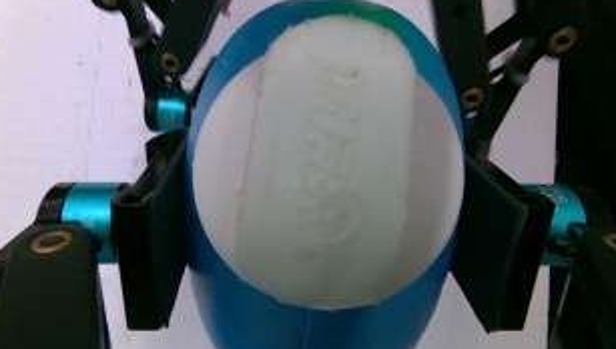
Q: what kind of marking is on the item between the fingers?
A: faint raised lettering
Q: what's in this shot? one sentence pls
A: A blue, bottle-like object with a rounded white top sits between black gripper fingers with teal joints, over a pale surface.
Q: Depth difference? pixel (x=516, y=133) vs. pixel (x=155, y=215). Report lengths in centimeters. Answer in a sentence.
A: From the camera, pixel (x=516, y=133) is more distant than pixel (x=155, y=215) by 20.1 centimeters.
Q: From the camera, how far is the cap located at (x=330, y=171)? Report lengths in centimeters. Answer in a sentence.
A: Measured from the camera, the cap located at (x=330, y=171) is 6.8 centimeters away.
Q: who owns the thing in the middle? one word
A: unknown
